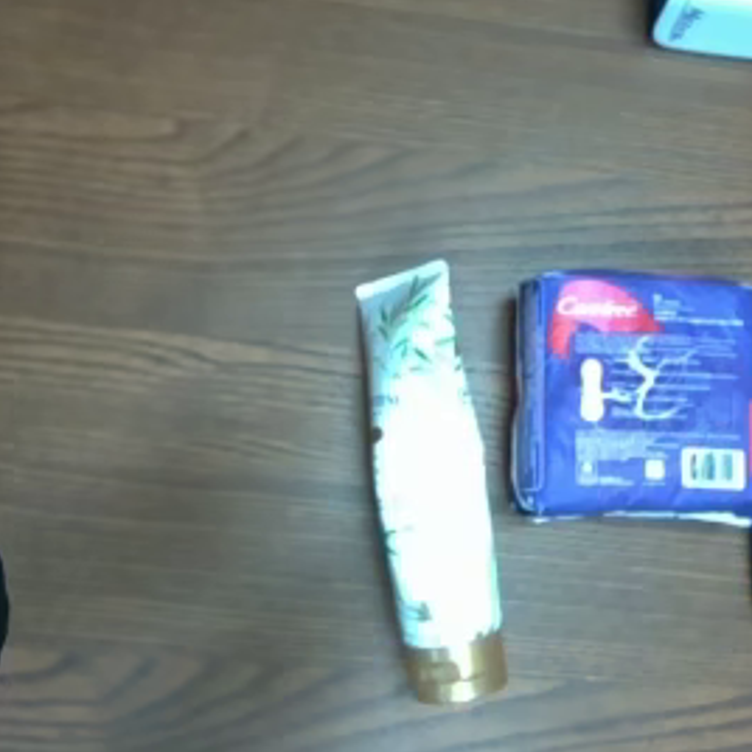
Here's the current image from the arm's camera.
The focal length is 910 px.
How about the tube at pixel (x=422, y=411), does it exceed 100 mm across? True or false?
false

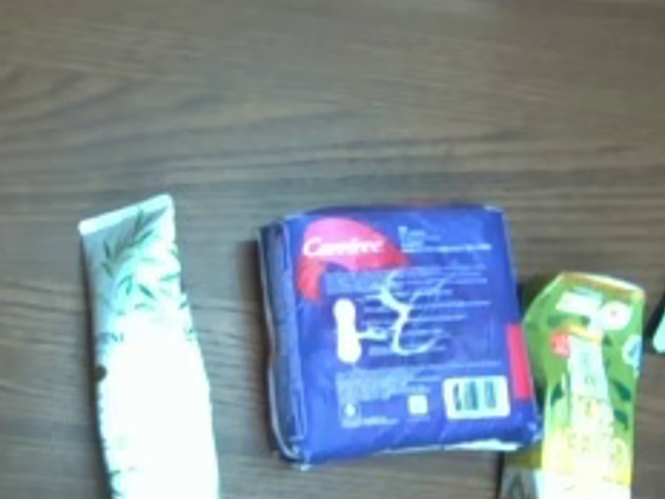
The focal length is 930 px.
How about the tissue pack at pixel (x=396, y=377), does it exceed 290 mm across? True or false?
false

